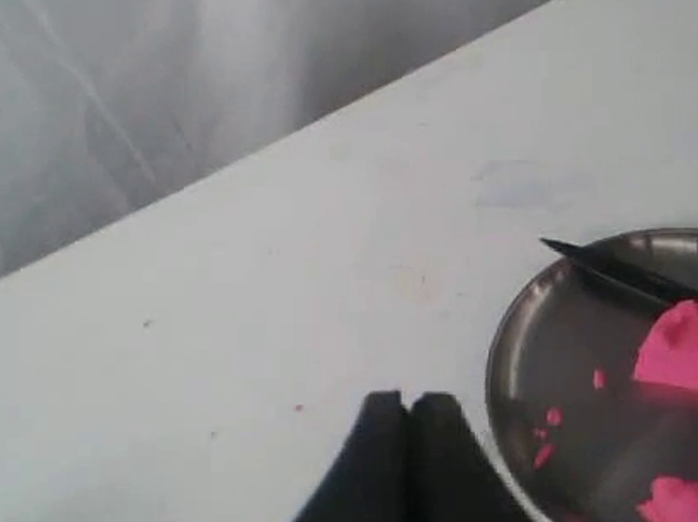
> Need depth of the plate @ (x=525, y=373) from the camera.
approximately 57.0 cm
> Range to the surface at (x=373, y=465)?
approximately 9.4 cm
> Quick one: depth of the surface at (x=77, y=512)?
approximately 58.3 cm
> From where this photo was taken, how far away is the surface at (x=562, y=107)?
approximately 74.5 cm
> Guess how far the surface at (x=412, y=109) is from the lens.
approximately 78.1 cm
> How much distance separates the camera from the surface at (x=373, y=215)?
approximately 70.3 cm
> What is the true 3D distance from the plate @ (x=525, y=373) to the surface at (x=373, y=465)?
approximately 49.4 cm
